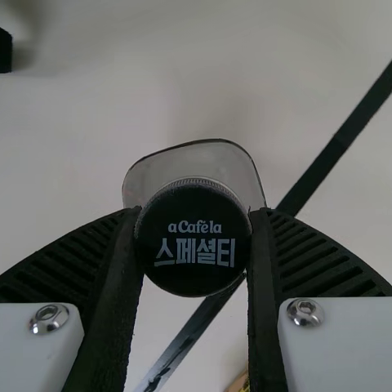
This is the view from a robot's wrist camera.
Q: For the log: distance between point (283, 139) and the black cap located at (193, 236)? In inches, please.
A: Looks like 8.6in.
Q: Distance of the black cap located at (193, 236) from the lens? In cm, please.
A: The camera is 10.3cm from the black cap located at (193, 236).
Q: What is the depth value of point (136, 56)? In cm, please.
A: It's about 29.4cm away.
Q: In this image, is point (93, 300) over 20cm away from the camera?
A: No
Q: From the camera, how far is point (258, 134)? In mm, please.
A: Roughly 294mm from the viewpoint.
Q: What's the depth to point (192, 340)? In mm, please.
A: Close to 293mm.
